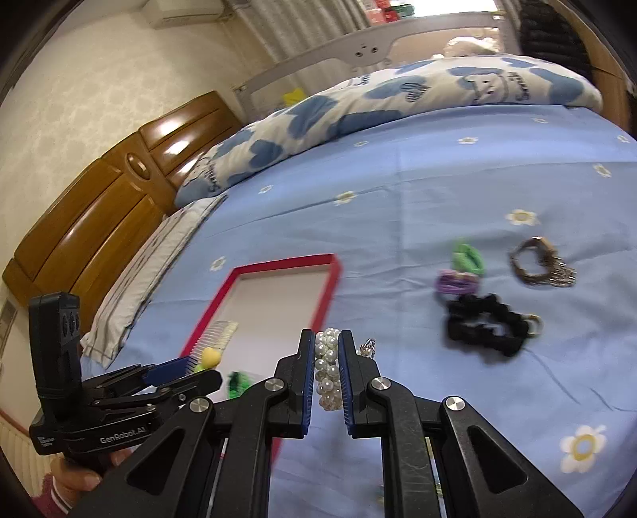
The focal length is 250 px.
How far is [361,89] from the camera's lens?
2.316ft

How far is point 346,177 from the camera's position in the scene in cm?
53.7

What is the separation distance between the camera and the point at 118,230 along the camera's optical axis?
0.805 meters

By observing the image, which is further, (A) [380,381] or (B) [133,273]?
(B) [133,273]

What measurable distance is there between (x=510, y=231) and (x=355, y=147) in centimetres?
54.7

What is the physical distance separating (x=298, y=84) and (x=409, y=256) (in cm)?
159.3

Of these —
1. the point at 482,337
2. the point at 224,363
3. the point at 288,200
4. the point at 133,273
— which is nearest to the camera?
the point at 482,337

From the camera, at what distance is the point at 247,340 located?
1.060 feet

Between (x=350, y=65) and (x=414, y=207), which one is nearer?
(x=414, y=207)

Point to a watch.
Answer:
(538, 265)

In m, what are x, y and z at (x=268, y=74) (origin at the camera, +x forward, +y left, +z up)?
(1.242, 0.380, 1.364)

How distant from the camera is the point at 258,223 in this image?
57.1 centimetres

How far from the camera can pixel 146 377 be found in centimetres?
16.8

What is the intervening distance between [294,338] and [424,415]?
0.793ft

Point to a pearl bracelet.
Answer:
(329, 374)

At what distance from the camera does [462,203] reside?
1.056 ft

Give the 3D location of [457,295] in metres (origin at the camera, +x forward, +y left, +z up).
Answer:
(0.234, -0.143, -0.024)

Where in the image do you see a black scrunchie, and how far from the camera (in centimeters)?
(485, 328), 17.9 centimeters

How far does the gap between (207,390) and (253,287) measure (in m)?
0.257

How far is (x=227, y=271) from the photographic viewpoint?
1.589ft
